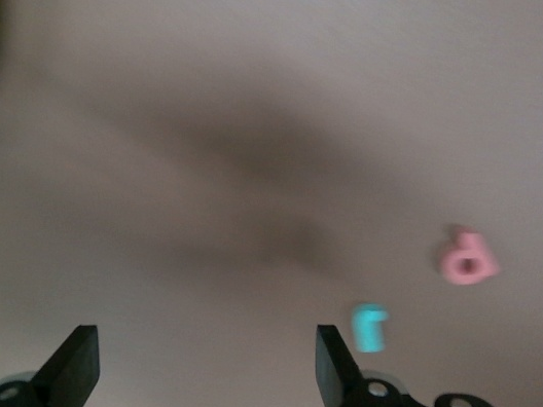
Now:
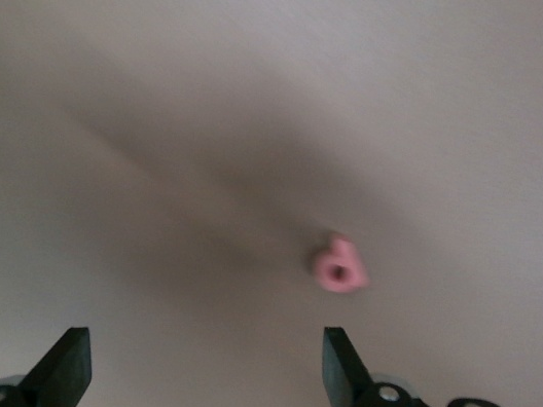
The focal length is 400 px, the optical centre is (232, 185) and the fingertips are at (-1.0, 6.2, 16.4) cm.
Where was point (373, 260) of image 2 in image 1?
[502, 247]
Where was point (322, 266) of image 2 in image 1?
[449, 261]
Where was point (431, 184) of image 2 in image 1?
out of view
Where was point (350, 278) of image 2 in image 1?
[480, 269]
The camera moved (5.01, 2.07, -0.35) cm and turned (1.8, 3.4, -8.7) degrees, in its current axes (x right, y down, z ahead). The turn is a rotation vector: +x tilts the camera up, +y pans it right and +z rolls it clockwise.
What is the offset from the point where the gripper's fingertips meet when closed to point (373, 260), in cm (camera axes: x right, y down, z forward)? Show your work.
Match in image 1: (502, 247)
Lens distortion: small
With the camera's turn undone = (502, 247) rotated by (-1.8, -3.4, 8.7) degrees = (458, 295)
Disparity in x = 458 - 373 = 85 px
Pixels from centre = 458 - 232 = 226 px
Depth = (focal length × move right - pixels from centre × move ahead) / disparity = (400 × 5.01 - 226 × (-0.35)) / 85 = (2004 - (-79.1)) / 85 = 2083.1 / 85 = 24.5 cm
Right of the camera = (x - centre x) × depth / focal length = (373 - 232) × 24.5 / 400 = 8.6 cm
Down from the camera = (y - centre y) × depth / focal length = (260 - 185) × 24.5 / 400 = 4.6 cm
From the fingertips = (right, down, depth) - fingertips = (8.6, 4.6, 24.5) - (-1.0, 6.2, 16.4) = (9.6, -1.6, 8.1) cm
Between the fingers? no
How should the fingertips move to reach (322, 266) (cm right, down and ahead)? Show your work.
Match in image 1: (449, 261)
Lens distortion: small
With the camera's turn undone = (449, 261) rotated by (-1.8, -3.4, 8.7) degrees = (406, 301)
Disparity in x = 406 - 322 = 84 px
Pixels from centre = 406 - 232 = 174 px
Depth = (focal length × move right - pixels from centre × move ahead) / disparity = (400 × 5.01 - 174 × (-0.35)) / 84 = (2004 - (-60.9)) / 84 = 2064.9 / 84 = 24.6 cm
Right of the camera = (x - centre x) × depth / focal length = (322 - 232) × 24.6 / 400 = 5.5 cm
Down from the camera = (y - centre y) × depth / focal length = (266 - 185) × 24.6 / 400 = 5.0 cm
From the fingertips = (right, down, depth) - fingertips = (5.5, 5.0, 24.6) - (-1.0, 6.2, 16.4) = (6.5, -1.2, 8.2) cm
Between the fingers? no
